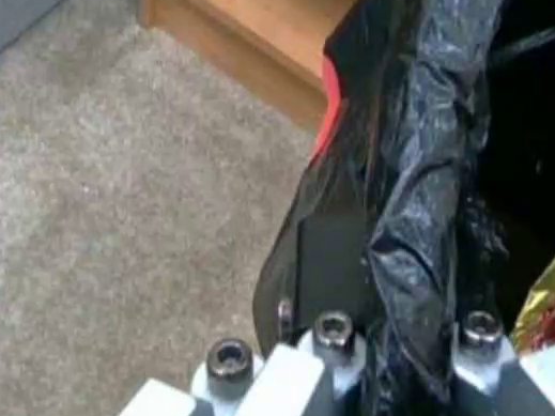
Between the spot at pixel (49,92) and the spot at pixel (43,295), which is further from where the shot was taken?
A) the spot at pixel (43,295) B) the spot at pixel (49,92)
B
What's the as-the-crow-flies distance from the spot at pixel (49,92) to the spot at pixel (280,95)?
A) 24 cm B) 11 cm
A
How much distance lies between the spot at pixel (46,234) and the spot at pixel (200,178), point to point?
A) 3 cm B) 14 cm C) 31 cm D) 7 cm
B
Determine whether the spot at pixel (2,283) is located at a distance greater than 20 cm from the camera.
A) No B) Yes
B
In this image, which is closer: the spot at pixel (280,95) or the spot at pixel (46,234)?
A) the spot at pixel (280,95) B) the spot at pixel (46,234)
B
what's the real distance the spot at pixel (170,370) to the spot at pixel (2,283)
A) 10 cm B) 30 cm C) 21 cm D) 14 cm
D
